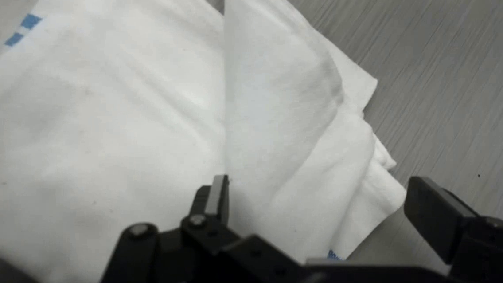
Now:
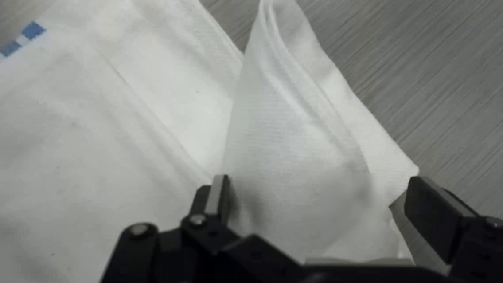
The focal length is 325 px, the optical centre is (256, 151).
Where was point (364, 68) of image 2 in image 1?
[320, 10]
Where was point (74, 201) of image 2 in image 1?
[101, 156]
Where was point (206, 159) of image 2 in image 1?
[205, 104]
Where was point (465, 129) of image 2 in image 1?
[412, 48]
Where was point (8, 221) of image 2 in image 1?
[47, 182]
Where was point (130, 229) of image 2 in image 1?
on the gripper
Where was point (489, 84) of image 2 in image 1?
[423, 8]
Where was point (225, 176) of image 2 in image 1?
on the gripper
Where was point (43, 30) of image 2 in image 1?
[39, 19]
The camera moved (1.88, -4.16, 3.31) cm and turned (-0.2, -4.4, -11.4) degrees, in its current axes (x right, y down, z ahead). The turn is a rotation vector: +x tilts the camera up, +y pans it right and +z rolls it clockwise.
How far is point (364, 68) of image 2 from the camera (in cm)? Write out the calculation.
In image 1: (320, 10)
Lens distortion: small
Corrected for the turn = (320, 10) rotated by (0.2, 4.4, 11.4) degrees = (374, 24)
Disparity in y = 24 − 68 = -44 px
Pixels from centre = 24 − 151 = -127 px
Depth = (focal length × move down − pixels from centre × move ahead) / disparity = (325 × (-4.16) − (-127) × 3.31) / (-44) = (-1352 − (-420.37)) / (-44) = -931.63 / (-44) = 21.2 cm
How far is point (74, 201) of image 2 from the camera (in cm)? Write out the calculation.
In image 1: (101, 156)
Lens distortion: small
Corrected for the turn = (101, 156) rotated by (0.2, 4.4, 11.4) degrees = (133, 127)
Disparity in y = 127 − 201 = -74 px
Pixels from centre = 127 − 151 = -24 px
Depth = (focal length × move down − pixels from centre × move ahead) / disparity = (325 × (-4.16) − (-24) × 3.31) / (-74) = (-1352 − (-79.44)) / (-74) = -1272.56 / (-74) = 17.2 cm
